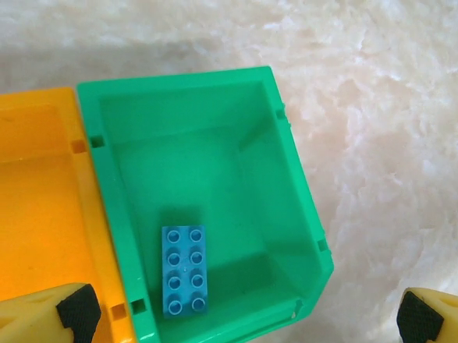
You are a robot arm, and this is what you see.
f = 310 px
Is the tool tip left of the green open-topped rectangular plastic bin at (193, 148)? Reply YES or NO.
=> NO.
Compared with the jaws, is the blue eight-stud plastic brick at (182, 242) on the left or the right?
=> Pretty sure it's left.
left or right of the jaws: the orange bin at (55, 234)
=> I'm going with left.
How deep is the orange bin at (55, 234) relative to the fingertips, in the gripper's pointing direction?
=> 11.0 centimeters or so.
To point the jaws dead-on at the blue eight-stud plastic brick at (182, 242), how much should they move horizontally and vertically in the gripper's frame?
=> It's 4.6 centimeters left and 5.9 centimeters down.
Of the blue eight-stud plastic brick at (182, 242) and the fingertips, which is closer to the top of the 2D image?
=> The blue eight-stud plastic brick at (182, 242) is closer to the top edge than the fingertips.
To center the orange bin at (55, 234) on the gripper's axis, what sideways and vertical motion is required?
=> Go 13.6 centimeters left and 5.2 centimeters down.
